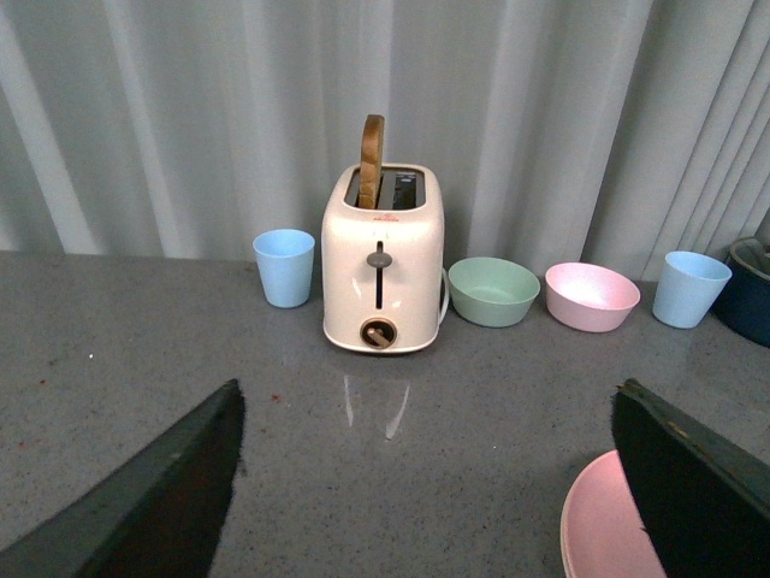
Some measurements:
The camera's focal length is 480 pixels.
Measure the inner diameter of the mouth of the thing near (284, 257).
8 cm.

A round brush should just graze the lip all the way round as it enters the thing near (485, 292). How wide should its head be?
12 cm.

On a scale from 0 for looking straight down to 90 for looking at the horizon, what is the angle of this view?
60 deg.

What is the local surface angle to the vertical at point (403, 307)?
1 deg.

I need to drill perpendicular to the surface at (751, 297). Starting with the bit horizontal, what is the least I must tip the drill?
2 deg.

